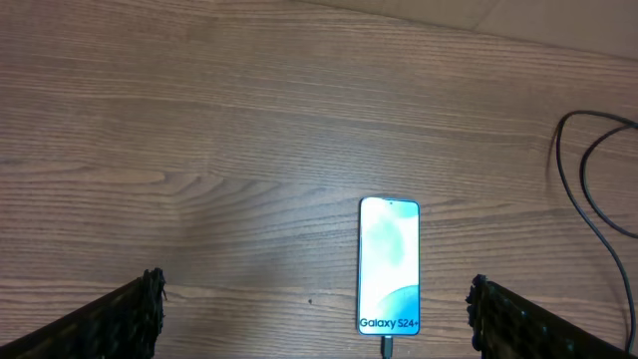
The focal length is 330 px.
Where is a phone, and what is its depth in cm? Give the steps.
Pixel: (389, 310)
Endpoints: (388, 198), (388, 334)
Size in pixels = 334 - 198 = 136 px
Real size ~ 15.6 cm
Distance from the camera = focal length * real size / size in pixels = 330 * 15.6 / 136 = 37.9 cm
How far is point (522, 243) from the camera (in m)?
0.426
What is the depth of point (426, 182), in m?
0.419
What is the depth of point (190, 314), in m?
0.344
